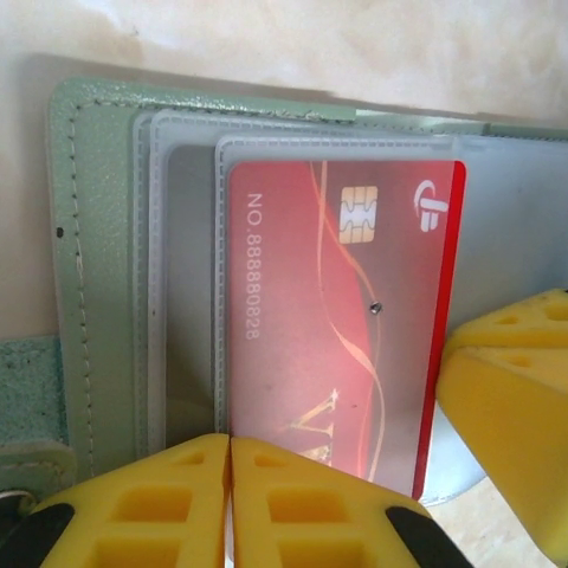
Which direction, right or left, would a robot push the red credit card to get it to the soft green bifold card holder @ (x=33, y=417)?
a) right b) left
b) left

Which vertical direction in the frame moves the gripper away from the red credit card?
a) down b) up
a) down

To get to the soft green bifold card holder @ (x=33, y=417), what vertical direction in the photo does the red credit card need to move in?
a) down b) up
a) down

